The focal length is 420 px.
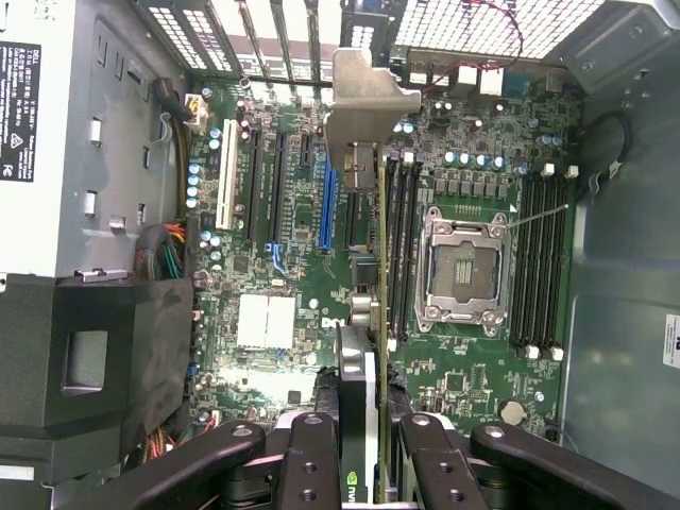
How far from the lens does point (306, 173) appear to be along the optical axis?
343mm

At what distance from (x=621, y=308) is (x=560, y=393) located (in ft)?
0.33

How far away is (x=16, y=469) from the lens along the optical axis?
0.674ft

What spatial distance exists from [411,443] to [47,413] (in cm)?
18.6

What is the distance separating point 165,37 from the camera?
0.28 meters

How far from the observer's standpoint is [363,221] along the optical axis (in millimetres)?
343

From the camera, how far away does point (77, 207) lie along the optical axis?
0.21 metres

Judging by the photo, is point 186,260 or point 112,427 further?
point 186,260

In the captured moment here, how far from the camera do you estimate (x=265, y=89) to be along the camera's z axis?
341mm

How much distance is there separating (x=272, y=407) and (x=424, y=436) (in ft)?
0.87

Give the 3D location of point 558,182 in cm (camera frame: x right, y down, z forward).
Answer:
(18.0, -6.4, 34.1)

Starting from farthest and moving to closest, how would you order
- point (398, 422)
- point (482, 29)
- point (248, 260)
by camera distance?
1. point (248, 260)
2. point (482, 29)
3. point (398, 422)

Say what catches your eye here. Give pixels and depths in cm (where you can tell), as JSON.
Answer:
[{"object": "CPU socket", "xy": [462, 267], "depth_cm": 34.5}, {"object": "gpu", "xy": [366, 320]}]

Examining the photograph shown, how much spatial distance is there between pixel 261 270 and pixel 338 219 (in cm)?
7.5

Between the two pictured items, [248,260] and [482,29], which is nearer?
[482,29]

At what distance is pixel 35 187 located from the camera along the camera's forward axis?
0.639 ft

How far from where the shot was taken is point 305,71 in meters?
0.32

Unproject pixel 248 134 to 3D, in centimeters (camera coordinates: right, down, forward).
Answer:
(-7.2, -10.0, 33.1)
